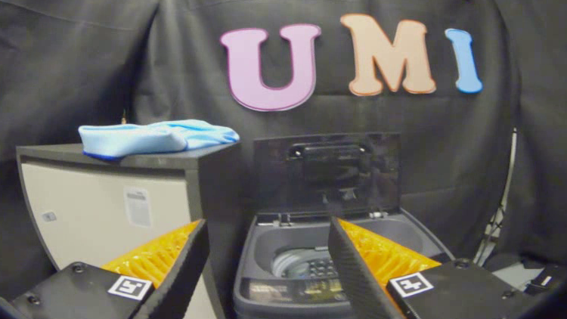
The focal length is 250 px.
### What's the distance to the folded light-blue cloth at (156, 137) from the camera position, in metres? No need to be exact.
0.25 metres.

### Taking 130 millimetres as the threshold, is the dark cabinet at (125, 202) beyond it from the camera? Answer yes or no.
Yes.

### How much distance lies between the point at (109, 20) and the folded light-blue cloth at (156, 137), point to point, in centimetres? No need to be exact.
58 centimetres.

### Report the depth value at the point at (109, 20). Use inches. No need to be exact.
18 inches.

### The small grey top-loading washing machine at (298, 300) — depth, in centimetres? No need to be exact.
30 centimetres.

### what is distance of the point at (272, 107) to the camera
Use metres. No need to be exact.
0.68 metres.

